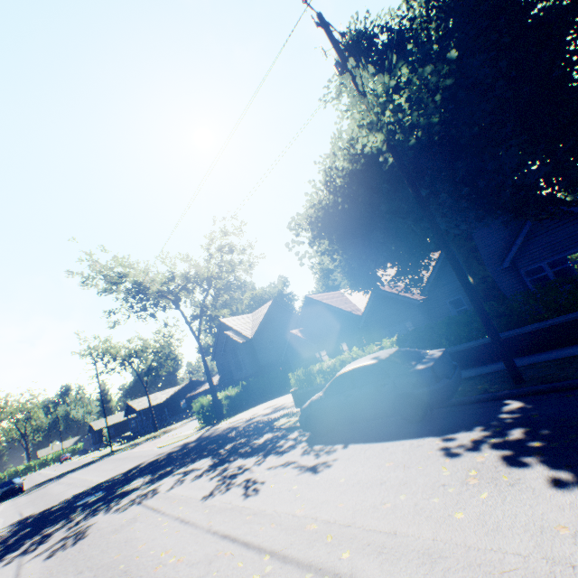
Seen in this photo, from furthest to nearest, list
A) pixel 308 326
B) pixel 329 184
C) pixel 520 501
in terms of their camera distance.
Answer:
1. pixel 308 326
2. pixel 329 184
3. pixel 520 501

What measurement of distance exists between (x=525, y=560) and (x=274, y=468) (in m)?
5.84

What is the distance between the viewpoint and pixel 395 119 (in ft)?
22.6

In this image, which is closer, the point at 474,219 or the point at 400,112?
the point at 400,112

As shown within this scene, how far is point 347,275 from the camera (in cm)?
1614

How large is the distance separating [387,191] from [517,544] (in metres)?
10.1

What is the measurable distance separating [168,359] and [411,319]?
42388 mm

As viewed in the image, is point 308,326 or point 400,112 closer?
point 400,112

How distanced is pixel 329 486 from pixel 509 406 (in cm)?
385

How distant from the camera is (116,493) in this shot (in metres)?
11.4

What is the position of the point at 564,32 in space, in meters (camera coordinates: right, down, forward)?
(6.85, -6.37, 7.20)

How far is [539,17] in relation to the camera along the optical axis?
24.5ft

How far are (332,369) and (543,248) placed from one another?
1245cm

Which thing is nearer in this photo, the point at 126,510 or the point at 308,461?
the point at 308,461

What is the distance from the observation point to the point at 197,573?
4039 mm

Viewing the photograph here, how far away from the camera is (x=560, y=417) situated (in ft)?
15.0

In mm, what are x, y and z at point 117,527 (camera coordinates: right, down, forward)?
(-4333, 6047, 7316)

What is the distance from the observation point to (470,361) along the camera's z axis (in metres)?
9.66

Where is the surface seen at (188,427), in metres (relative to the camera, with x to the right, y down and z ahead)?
(-10.82, 14.90, 31.06)

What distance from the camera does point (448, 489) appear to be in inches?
149

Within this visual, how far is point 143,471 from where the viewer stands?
14.1 m

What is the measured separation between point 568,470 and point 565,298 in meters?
6.93

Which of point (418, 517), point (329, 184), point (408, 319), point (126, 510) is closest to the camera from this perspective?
point (418, 517)
